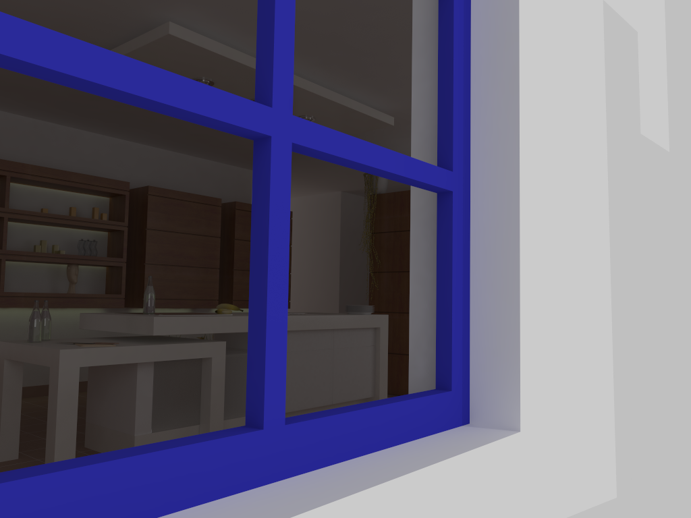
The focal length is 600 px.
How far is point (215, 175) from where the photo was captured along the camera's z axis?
274 inches

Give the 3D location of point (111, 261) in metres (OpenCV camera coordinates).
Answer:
(-2.18, 0.02, 5.57)

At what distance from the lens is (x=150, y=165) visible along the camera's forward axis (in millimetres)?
6303

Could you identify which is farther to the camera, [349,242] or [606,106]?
[349,242]

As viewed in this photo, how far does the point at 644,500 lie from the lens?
1.42m

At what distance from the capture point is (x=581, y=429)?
3.60ft

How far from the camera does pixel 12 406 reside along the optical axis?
3.29 meters

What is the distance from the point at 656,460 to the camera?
4.97ft

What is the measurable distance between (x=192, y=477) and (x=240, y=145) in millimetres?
5907

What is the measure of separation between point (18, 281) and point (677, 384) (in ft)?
16.9

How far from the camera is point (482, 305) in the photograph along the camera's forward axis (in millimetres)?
946

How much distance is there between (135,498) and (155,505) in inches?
0.9

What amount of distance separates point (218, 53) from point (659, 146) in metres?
2.67

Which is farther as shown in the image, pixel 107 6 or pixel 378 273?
pixel 378 273

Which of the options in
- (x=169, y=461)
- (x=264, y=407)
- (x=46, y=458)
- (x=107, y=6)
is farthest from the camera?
(x=107, y=6)

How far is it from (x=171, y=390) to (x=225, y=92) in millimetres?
3117

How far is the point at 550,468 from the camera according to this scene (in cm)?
98

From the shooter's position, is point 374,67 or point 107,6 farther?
point 374,67

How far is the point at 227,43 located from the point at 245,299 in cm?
354

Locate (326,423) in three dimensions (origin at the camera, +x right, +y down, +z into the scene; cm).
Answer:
(-2, 19, 69)

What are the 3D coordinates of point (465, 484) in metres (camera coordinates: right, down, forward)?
(0.15, 0.29, 0.76)

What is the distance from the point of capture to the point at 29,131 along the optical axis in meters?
5.37

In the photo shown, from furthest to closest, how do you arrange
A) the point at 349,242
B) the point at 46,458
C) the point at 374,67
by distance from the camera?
the point at 349,242
the point at 374,67
the point at 46,458
